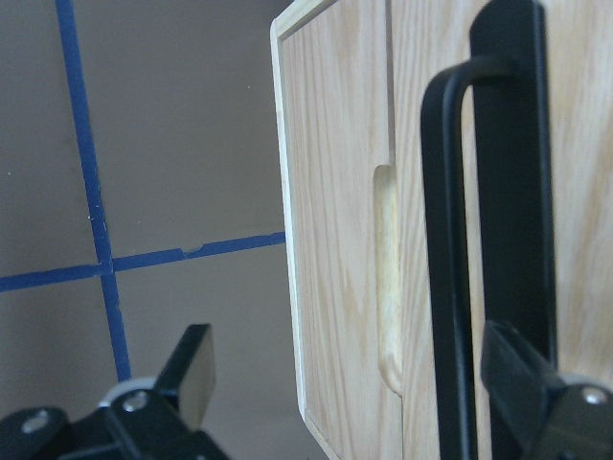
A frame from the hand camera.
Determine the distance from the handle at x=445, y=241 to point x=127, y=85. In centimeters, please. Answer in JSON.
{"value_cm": 26.2}

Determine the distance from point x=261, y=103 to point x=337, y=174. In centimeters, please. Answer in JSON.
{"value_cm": 11.4}

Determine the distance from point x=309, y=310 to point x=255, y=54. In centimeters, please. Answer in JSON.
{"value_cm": 20.0}

